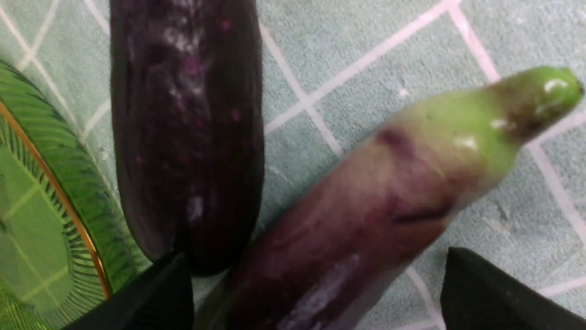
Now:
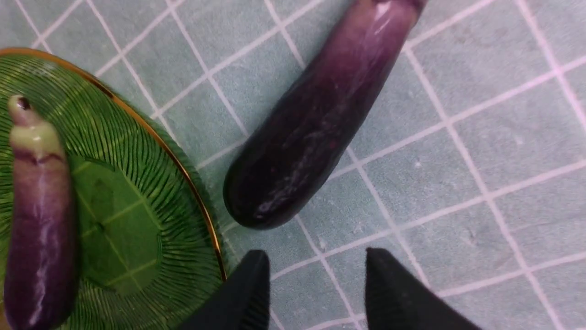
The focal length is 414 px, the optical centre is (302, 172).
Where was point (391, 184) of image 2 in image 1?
[361, 134]
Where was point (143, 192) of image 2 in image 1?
[35, 176]
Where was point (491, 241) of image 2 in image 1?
[538, 224]
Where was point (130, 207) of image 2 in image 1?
[26, 196]
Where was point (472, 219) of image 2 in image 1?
[503, 187]
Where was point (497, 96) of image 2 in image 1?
out of view
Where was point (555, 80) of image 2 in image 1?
out of view
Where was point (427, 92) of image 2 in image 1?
out of view
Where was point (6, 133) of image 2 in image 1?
out of view
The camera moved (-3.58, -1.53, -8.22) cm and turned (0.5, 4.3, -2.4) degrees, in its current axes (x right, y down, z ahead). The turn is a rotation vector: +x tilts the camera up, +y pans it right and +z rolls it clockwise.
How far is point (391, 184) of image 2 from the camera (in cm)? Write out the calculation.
In image 1: (361, 134)
Lens distortion: small
With the camera's turn undone = (361, 134) rotated by (-0.5, -4.3, 2.4) degrees = (331, 140)
Shift in x = 331 − 391 = -60 px
Pixels from centre = 331 − 302 = 29 px
Depth = (focal length × move right − pixels from centre × move ahead) ÷ shift = (414 × (-3.58) − 29 × (-8.22)) ÷ (-60) = (-1482.12 − (-238.38)) ÷ (-60) = -1243.74 ÷ (-60) = 20.7 cm
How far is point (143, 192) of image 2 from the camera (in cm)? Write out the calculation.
In image 1: (35, 176)
Lens distortion: small
With the camera's turn undone = (35, 176) rotated by (-0.5, -4.3, 2.4) degrees = (-11, 167)
Shift in x = -11 − 143 = -154 px
Pixels from centre = -11 − 302 = -313 px
Depth = (focal length × move right − pixels from centre × move ahead) ÷ shift = (414 × (-3.58) − (-313) × (-8.22)) ÷ (-154) = (-1482.12 − 2572.86) ÷ (-154) = -4054.98 ÷ (-154) = 26.3 cm
